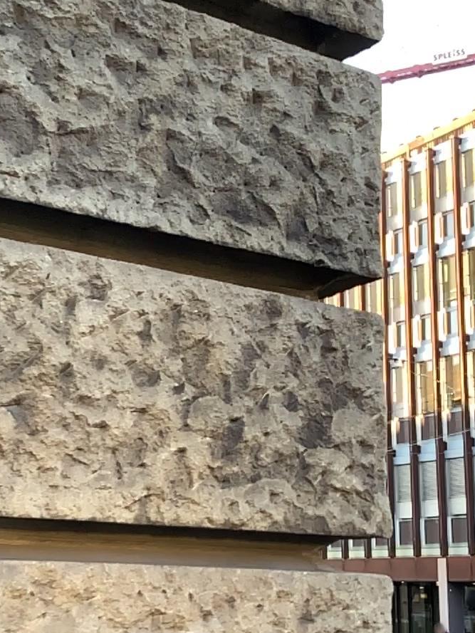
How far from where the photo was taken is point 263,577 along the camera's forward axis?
194cm

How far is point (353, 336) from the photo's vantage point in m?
2.15

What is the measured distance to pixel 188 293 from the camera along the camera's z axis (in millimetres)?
1977

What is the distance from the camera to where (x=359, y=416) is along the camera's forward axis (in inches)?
83.3

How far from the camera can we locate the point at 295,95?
219 centimetres

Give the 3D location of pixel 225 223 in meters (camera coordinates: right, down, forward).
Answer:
(-0.02, -0.17, 2.04)

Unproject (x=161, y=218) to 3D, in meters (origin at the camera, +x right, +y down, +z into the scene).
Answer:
(-0.13, -0.17, 1.98)

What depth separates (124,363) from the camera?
1878 millimetres

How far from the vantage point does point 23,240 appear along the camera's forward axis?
72.7 inches

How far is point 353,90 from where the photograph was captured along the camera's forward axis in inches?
90.4

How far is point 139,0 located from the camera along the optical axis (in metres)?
2.05

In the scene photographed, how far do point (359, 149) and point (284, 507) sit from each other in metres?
0.74

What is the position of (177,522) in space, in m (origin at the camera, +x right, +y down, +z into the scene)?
(-0.10, 0.34, 1.87)
